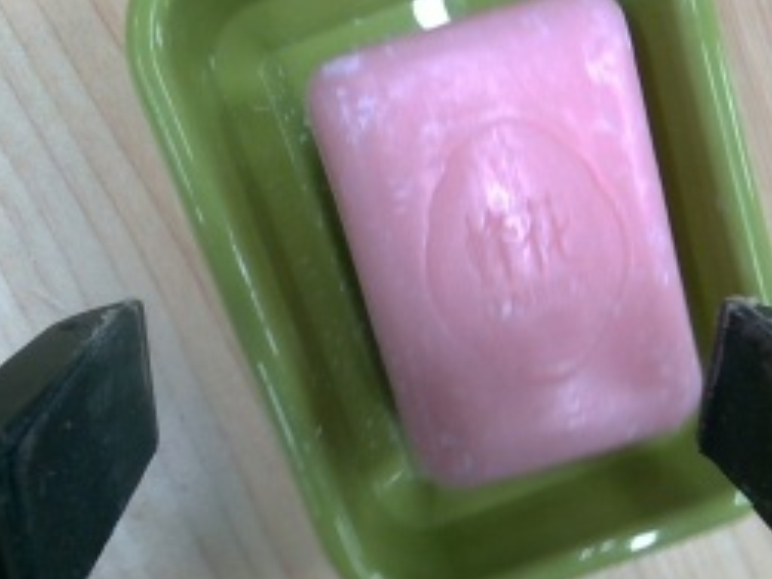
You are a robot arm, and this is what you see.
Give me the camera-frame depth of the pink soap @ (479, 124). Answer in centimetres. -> About 10.1 cm from the camera.
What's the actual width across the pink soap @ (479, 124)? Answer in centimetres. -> My estimate is 4.9 cm.
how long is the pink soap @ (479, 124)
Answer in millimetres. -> That's around 72 mm.
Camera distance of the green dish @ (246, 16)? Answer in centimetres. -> The camera is 11.8 cm from the green dish @ (246, 16).
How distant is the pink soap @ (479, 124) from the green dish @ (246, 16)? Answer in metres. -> It's about 0.049 m.
